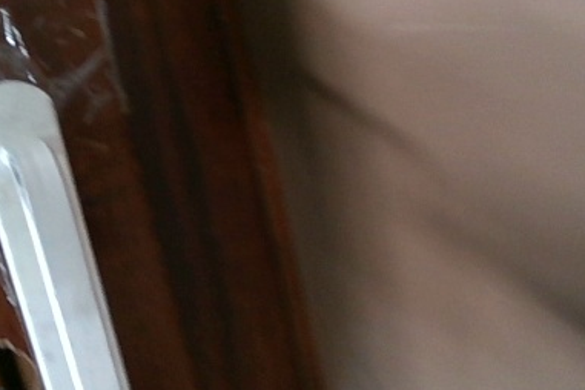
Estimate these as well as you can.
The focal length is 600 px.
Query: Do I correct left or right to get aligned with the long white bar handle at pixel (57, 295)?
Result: Left
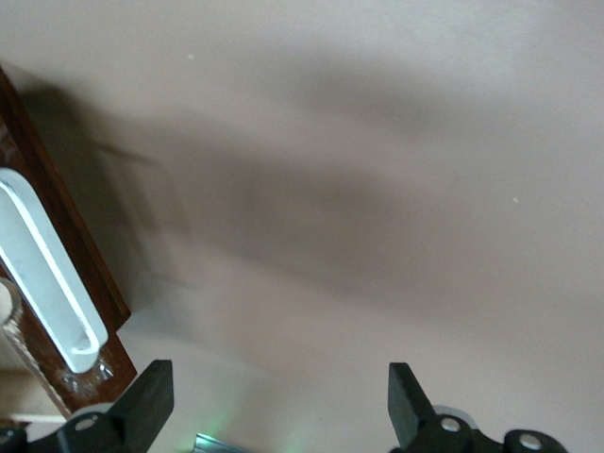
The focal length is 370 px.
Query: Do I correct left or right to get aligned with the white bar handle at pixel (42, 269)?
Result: Left
